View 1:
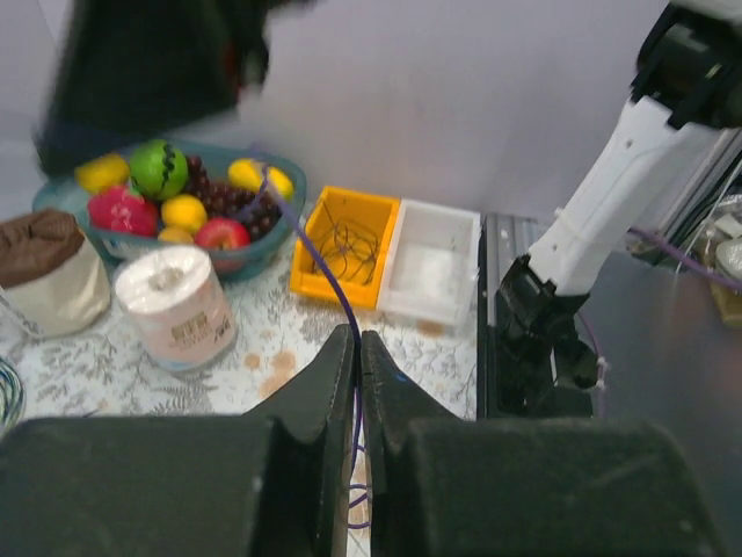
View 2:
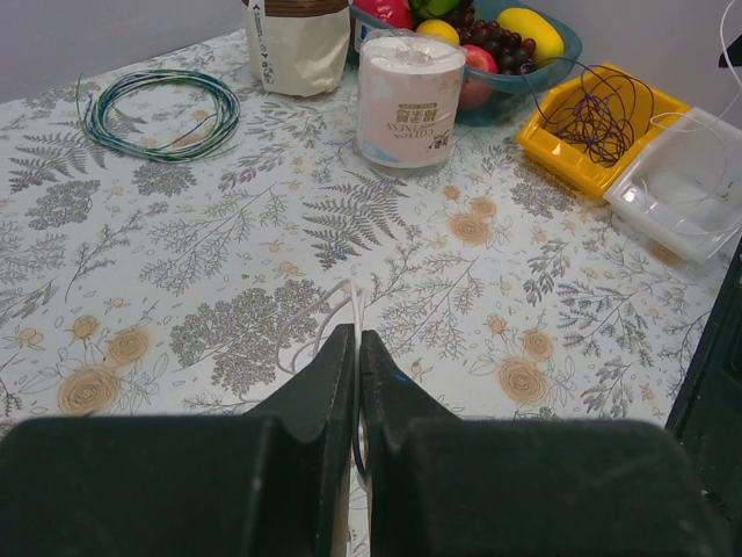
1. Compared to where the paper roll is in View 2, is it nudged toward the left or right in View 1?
Left
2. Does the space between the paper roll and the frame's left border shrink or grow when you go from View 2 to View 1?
Shrink
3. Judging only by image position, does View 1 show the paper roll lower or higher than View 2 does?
Lower
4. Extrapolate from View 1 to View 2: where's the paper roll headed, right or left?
Right
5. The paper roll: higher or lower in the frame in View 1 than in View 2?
Lower
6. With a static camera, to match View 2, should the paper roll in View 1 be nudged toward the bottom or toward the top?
Toward the top
